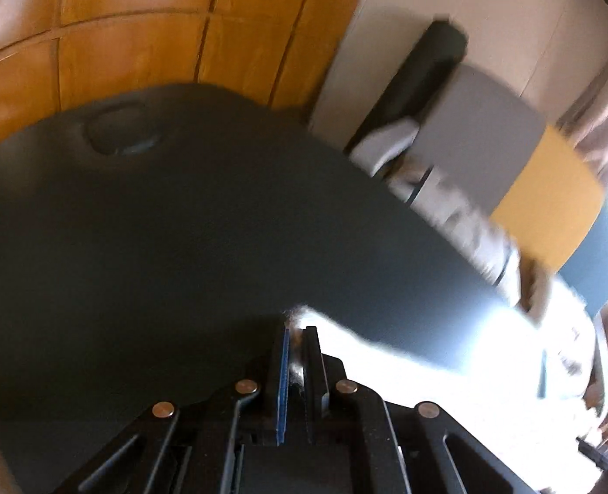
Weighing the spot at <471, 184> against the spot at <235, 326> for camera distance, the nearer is the spot at <235, 326>.
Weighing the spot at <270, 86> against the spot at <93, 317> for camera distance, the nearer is the spot at <93, 317>.
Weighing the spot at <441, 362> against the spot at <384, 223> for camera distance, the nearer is the spot at <441, 362>.
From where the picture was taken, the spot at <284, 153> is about 38 centimeters away.
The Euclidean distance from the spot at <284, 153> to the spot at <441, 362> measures 34 centimeters.
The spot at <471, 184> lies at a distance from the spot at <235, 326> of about 93 centimeters.
